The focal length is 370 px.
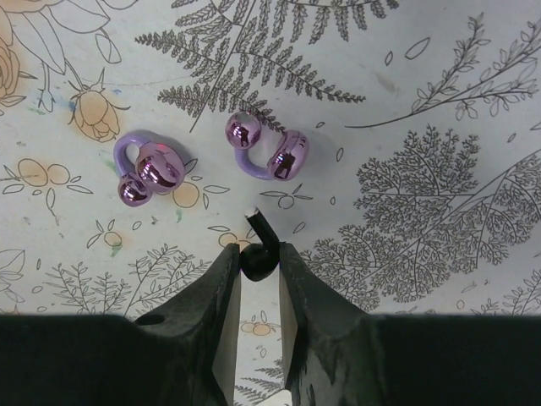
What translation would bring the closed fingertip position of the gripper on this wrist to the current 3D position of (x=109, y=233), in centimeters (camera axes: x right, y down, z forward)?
(-6.7, -0.7, 1.2)

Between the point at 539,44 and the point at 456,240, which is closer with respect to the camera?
the point at 539,44

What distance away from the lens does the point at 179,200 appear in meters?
0.15

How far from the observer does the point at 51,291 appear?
0.18 m

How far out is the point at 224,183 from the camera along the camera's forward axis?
0.15m

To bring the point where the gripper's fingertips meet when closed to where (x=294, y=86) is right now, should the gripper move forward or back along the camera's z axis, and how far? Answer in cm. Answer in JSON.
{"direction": "back", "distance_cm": 2.2}

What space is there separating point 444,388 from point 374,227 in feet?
0.45

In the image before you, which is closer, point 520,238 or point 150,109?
point 150,109

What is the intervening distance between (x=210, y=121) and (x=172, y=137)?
0.052 feet

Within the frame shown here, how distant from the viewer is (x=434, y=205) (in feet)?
0.52

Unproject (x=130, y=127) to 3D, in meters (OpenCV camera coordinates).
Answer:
(-0.052, -0.028, 0.133)

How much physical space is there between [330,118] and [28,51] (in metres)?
0.10

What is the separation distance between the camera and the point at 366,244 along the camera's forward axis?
0.551 ft

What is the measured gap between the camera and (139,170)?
12.7 centimetres

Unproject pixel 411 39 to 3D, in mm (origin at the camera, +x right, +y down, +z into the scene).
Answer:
(45, -53, 119)

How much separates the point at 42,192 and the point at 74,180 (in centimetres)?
1.6

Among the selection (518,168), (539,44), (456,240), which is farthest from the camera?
(456,240)

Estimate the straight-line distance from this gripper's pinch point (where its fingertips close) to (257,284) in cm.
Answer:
3.9

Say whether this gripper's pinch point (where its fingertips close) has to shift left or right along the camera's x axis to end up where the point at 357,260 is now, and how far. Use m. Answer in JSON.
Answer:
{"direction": "right", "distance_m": 0.045}

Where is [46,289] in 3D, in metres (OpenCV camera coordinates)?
(-0.113, 0.044, 0.180)

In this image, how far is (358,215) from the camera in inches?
6.25

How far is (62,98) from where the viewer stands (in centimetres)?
12.6

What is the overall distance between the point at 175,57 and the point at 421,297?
161mm

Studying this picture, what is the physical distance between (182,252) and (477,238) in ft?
0.44

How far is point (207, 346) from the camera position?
2.42 inches

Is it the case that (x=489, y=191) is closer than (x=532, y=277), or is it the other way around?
(x=489, y=191)

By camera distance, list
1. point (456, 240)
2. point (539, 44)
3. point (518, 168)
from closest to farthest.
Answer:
1. point (539, 44)
2. point (518, 168)
3. point (456, 240)
